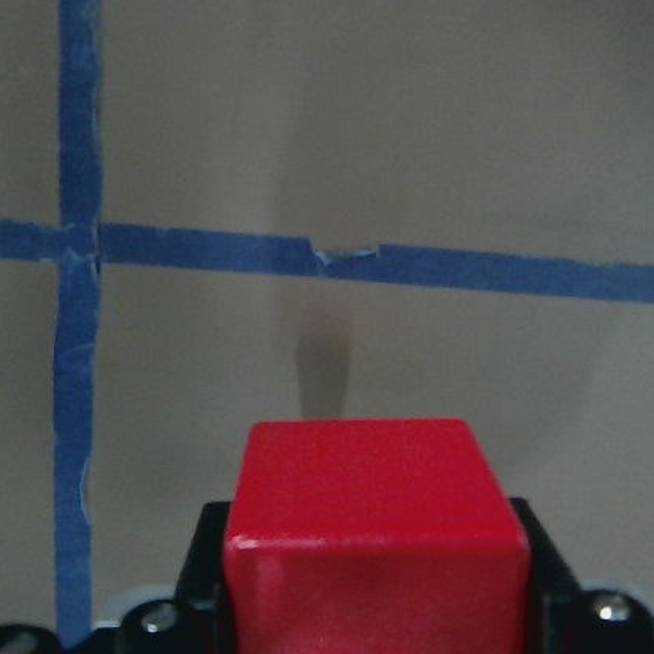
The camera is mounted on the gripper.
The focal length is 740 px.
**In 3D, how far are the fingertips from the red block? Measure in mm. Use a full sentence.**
The red block lies roughly 34 millimeters from the fingertips.

